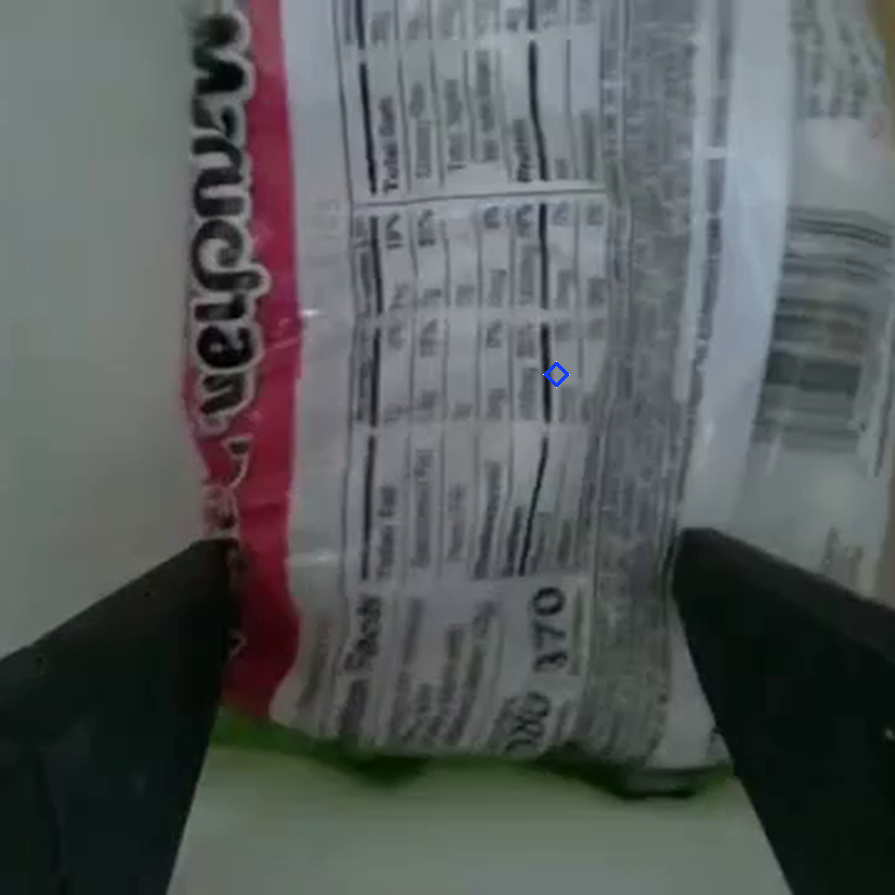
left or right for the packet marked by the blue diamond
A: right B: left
A: right
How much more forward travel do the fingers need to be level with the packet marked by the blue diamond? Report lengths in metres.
0.005 meters
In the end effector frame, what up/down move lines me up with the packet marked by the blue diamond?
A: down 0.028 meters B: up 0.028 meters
B: up 0.028 meters
